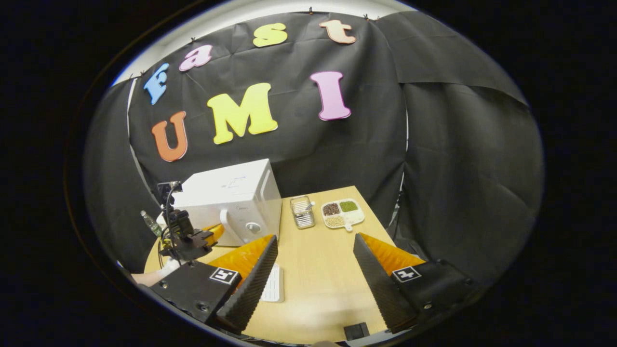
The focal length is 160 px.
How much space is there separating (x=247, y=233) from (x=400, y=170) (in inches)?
36.50

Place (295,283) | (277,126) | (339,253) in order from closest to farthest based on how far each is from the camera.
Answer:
(295,283), (339,253), (277,126)

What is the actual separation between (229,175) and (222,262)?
0.513 metres

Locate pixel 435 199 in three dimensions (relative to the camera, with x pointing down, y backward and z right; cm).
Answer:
(14.0, -63.5, 69.6)

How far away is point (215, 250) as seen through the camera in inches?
17.38

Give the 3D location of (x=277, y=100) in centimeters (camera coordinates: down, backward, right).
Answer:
(-43.4, -65.9, -16.0)

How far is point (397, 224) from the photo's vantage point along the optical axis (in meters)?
1.059

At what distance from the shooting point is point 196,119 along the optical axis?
586 mm

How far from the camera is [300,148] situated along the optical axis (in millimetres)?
760

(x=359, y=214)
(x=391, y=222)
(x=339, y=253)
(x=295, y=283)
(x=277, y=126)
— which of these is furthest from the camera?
(x=391, y=222)

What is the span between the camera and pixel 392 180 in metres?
0.894

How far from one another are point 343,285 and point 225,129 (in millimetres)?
884

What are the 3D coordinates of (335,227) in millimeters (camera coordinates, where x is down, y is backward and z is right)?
(202, -513, 90)

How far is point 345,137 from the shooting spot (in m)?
0.757

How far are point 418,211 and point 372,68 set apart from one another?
3.345 feet

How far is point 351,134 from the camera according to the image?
75.1cm

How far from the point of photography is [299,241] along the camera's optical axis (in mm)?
487

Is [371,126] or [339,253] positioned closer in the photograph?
[339,253]

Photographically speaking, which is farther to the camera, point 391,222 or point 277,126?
point 391,222

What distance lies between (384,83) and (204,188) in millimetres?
1019

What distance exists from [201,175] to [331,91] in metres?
0.775

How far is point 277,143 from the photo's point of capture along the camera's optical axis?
0.749 m

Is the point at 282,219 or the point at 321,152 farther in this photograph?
the point at 321,152
